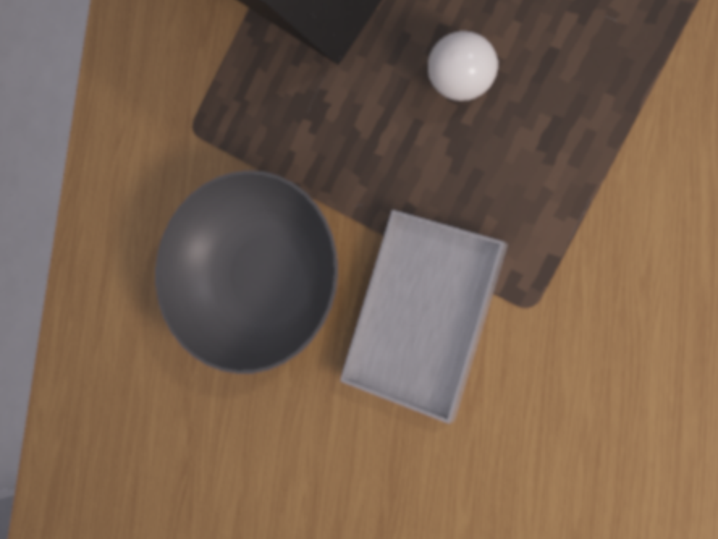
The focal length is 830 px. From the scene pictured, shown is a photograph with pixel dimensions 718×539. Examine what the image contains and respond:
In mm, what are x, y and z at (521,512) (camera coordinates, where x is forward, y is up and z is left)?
(687, -191, -128)

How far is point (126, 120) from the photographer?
32.65 inches

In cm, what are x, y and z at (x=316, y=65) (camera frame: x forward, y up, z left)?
(76.5, 19.2, 4.0)

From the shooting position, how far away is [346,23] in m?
0.721

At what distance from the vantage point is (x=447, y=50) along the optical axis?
66.9 centimetres

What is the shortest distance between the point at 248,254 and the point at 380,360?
15.9 cm

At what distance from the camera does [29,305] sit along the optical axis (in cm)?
184.3

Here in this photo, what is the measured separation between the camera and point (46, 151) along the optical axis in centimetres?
185.9

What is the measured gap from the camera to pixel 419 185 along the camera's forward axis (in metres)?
0.727

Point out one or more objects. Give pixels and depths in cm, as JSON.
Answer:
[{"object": "tray", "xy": [424, 314], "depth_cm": 71.5}, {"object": "ball", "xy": [463, 65], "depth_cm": 66.4}, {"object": "bowl", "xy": [246, 272], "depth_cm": 77.1}]

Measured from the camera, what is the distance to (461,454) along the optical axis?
0.704 metres

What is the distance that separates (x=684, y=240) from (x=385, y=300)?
0.242 metres

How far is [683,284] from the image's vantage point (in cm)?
66.0

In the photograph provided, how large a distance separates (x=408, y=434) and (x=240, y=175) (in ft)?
0.875
